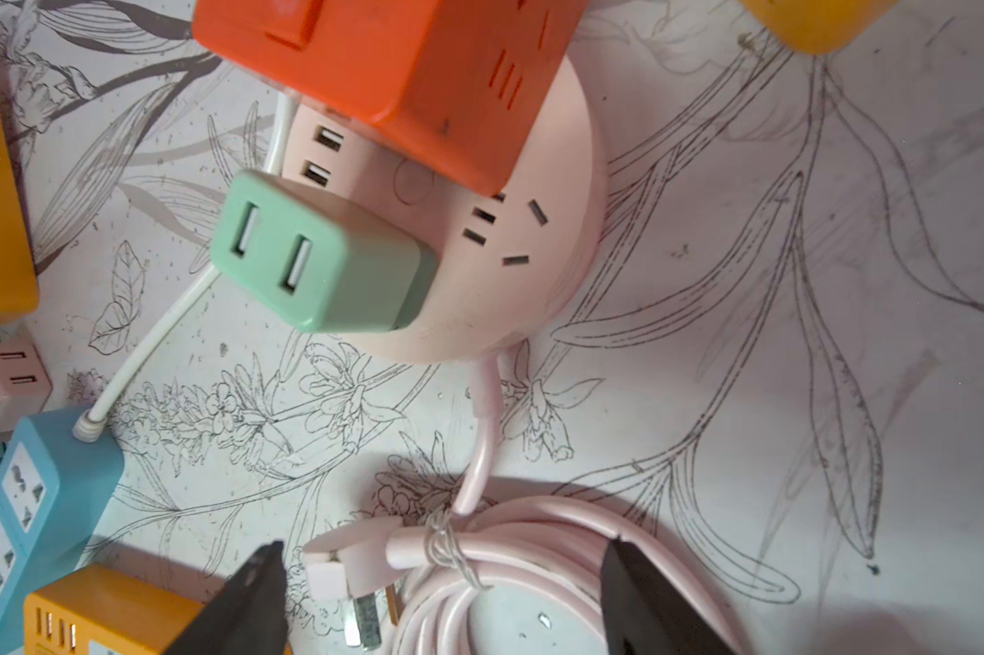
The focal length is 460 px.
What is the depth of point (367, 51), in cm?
8.1
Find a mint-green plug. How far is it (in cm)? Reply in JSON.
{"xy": [319, 254], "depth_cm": 10.1}
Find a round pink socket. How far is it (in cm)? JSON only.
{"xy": [553, 226], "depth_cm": 12.4}
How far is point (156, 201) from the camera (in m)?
0.243
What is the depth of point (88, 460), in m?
0.245
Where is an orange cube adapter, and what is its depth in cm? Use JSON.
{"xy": [396, 27], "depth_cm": 7.8}
